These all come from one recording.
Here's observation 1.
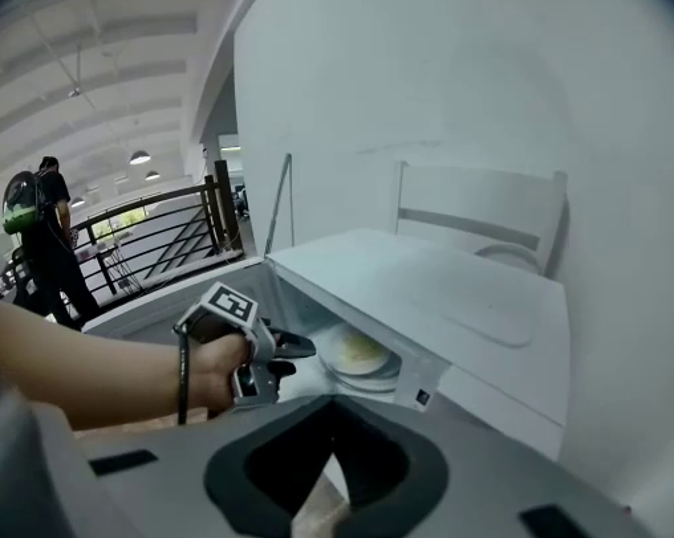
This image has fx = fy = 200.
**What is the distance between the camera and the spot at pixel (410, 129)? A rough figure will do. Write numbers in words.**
sixteen inches

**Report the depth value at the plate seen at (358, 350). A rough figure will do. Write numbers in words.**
sixteen inches

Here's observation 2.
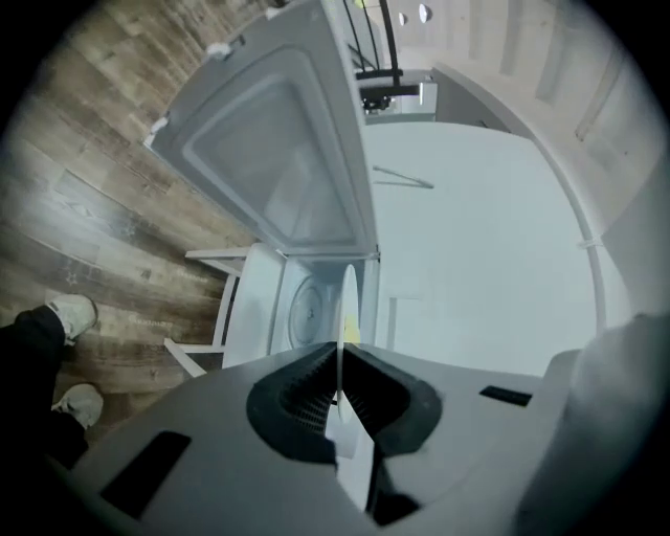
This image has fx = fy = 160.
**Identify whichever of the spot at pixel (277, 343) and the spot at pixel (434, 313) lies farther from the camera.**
the spot at pixel (434, 313)

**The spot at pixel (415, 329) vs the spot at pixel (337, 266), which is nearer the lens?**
the spot at pixel (337, 266)

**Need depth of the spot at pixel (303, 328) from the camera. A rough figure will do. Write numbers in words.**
seventeen inches

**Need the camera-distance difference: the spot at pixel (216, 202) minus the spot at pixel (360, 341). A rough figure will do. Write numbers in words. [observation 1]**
seventy-one inches

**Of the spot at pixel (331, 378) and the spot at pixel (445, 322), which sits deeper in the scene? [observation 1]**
the spot at pixel (331, 378)

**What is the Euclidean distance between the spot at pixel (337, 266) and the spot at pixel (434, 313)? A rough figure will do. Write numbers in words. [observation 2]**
eighteen inches

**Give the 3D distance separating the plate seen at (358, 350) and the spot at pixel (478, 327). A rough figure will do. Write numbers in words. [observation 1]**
eleven inches

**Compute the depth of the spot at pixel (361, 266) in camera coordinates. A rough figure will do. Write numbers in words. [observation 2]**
thirteen inches

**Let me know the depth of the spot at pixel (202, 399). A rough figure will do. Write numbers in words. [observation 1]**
six inches

